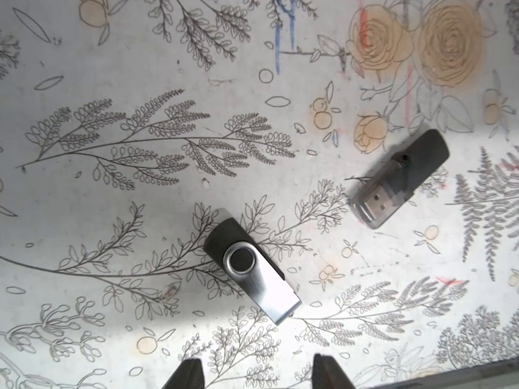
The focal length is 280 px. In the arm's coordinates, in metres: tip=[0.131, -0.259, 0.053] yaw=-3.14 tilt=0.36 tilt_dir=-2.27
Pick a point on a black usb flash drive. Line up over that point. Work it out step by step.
Black usb flash drive: at (249, 271)
Going straight down, the gripper lands at: (230, 302)
Error right in the image ≈ 0.008 m
Error up in the image ≈ 0.017 m
Image right, in the arm's axes = (cos(yaw), sin(yaw)) = (cos(-3.14), sin(-3.14)) = (-1.000, -0.002)
Image up, in the arm's axes = (-sin(yaw), cos(yaw)) = (0.002, -1.000)
Move = error right × image right + error up × image up = 0.008 × (-1.000, -0.002) + 0.017 × (0.002, -1.000) = (-0.008, -0.017) m
New position = tip + move = (0.131, -0.259) + (-0.008, -0.017) = (0.123, -0.276) m
Distance to move = √((-0.008)² + (-0.017)²) = 0.019 m
Lined up already (within 0.02 m)? 0.019 < 0.02, so yes
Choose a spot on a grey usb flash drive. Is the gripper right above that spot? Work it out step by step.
Grey usb flash drive: at (400, 178)
Going straight down, the gripper lands at: (230, 302)
Error right in the image ≈ 0.083 m
Error up in the image ≈ 0.056 m
Image right, in the arm's axes = (cos(yaw), sin(yaw)) = (cos(-3.14), sin(-3.14)) = (-1.000, -0.002)
Image up, in the arm's axes = (-sin(yaw), cos(yaw)) = (0.002, -1.000)
Move = error right × image right + error up × image up = 0.083 × (-1.000, -0.002) + 0.056 × (0.002, -1.000) = (-0.083, -0.056) m
New position = tip + move = (0.131, -0.259) + (-0.083, -0.056) = (0.048, -0.315) m
Distance to move = √((-0.083)² + (-0.056)²) = 0.100 m
Lined up (within 0.02 m)? 0.100 ≥ 0.02, so no
